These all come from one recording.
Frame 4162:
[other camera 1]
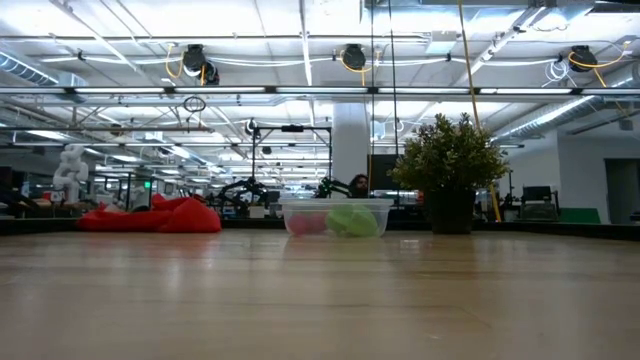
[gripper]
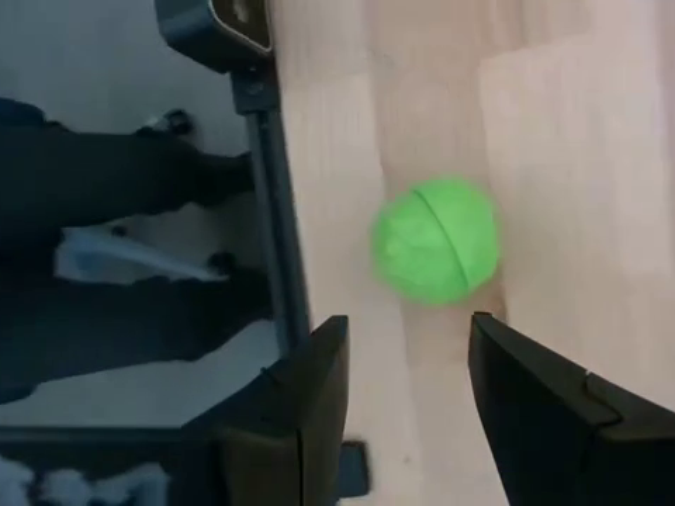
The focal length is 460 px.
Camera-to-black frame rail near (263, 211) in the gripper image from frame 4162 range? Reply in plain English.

Along the camera's viewing axis, the black frame rail near (263, 211) in the gripper image from frame 4162 is 9.1 in out.

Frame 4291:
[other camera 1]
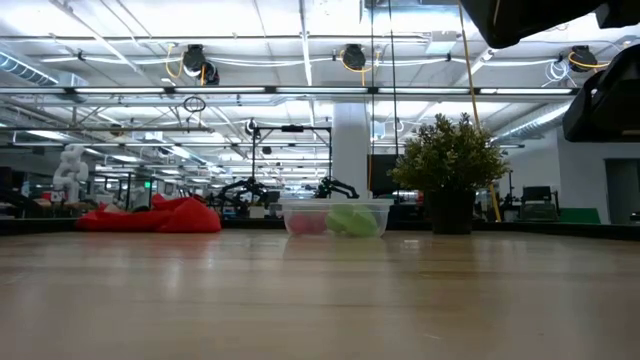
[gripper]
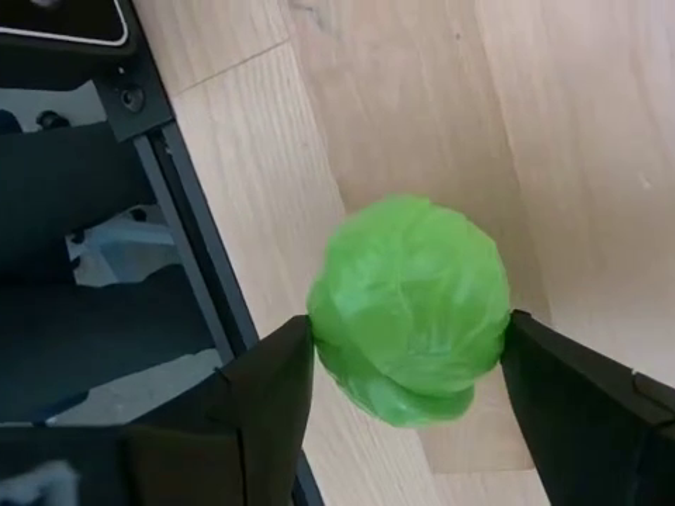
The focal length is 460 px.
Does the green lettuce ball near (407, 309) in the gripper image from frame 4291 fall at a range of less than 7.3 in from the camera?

Yes.

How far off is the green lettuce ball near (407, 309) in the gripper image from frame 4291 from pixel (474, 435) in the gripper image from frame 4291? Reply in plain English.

A straight line from pixel (474, 435) in the gripper image from frame 4291 to the green lettuce ball near (407, 309) in the gripper image from frame 4291 would be 2.3 in long.

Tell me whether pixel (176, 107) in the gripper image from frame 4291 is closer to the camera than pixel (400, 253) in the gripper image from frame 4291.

No.

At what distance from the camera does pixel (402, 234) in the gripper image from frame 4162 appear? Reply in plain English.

The picture puts pixel (402, 234) in the gripper image from frame 4162 at a depth of 6.6 in.

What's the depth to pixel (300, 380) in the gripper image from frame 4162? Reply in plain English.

From where the picture was taken, pixel (300, 380) in the gripper image from frame 4162 is about 2.8 in away.

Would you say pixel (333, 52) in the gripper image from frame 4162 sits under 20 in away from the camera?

Yes.

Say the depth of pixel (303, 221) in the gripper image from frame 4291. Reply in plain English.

From the lens, pixel (303, 221) in the gripper image from frame 4291 is about 4.9 in away.

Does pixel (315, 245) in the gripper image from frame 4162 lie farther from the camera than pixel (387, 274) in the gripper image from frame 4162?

Yes.

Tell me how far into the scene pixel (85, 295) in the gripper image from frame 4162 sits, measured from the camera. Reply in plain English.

Pixel (85, 295) in the gripper image from frame 4162 sits 25.8 in from the camera.

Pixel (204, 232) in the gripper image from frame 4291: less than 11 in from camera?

Yes.

